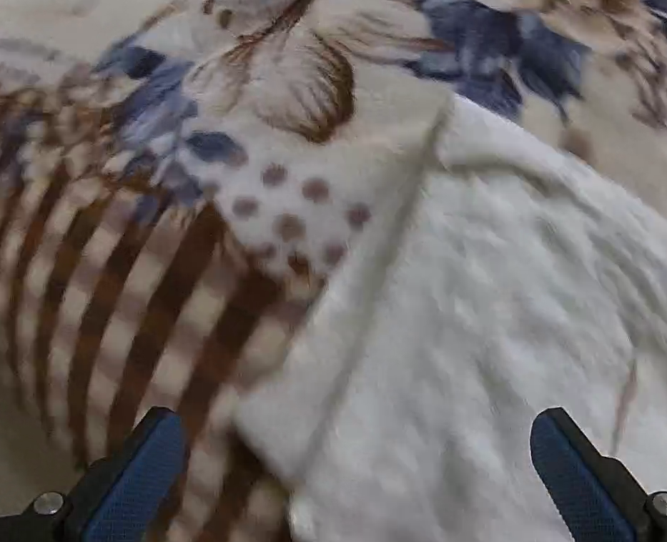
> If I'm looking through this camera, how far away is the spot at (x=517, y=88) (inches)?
About 7.2 in.
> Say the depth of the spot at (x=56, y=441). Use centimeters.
About 17.8 cm.
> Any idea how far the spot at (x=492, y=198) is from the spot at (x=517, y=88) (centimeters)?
About 6.3 cm.
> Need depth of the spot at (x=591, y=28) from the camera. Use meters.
About 0.182 m.
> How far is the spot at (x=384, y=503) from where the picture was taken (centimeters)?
About 15.0 cm.
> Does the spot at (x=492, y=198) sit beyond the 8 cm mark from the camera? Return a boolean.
True
